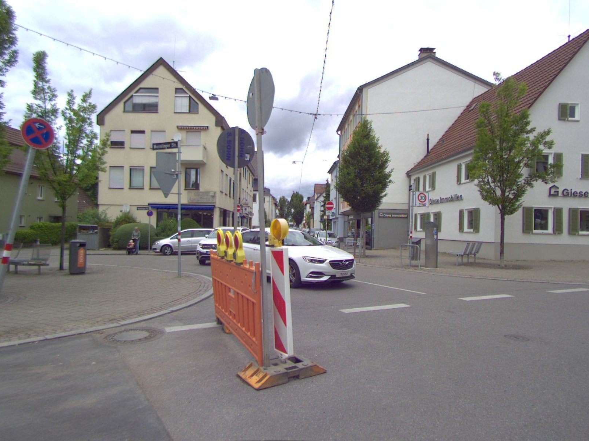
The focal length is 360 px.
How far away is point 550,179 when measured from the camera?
14444 mm

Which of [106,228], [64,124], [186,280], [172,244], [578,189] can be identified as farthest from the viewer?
[106,228]

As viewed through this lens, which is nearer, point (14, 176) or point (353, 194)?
point (353, 194)

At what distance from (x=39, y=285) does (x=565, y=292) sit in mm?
12281

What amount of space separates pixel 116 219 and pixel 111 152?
6119 mm

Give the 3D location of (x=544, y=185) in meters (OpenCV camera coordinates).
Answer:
(11.66, -1.56, 17.51)

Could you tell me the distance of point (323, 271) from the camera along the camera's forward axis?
8.54 metres

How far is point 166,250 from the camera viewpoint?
21.4 m

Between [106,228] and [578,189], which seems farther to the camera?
[106,228]

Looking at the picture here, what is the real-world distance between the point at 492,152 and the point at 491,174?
2.77 feet

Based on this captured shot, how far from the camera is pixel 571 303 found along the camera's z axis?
7347 millimetres

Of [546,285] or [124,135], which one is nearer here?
[546,285]

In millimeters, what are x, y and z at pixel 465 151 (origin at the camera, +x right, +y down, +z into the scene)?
(9048, -3510, 19687)

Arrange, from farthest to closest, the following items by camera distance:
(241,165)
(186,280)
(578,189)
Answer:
(578,189), (186,280), (241,165)

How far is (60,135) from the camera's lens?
11643mm

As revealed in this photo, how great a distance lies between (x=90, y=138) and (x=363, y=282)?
34.6 feet

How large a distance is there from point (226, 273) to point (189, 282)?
5.21 meters

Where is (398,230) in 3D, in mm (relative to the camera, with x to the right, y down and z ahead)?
(7755, 732, 27446)

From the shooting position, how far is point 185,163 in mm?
28894

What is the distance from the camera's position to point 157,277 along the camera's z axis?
9.86 m

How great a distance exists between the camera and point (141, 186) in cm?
2877

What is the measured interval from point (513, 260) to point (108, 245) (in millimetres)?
26509

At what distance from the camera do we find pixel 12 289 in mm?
7864
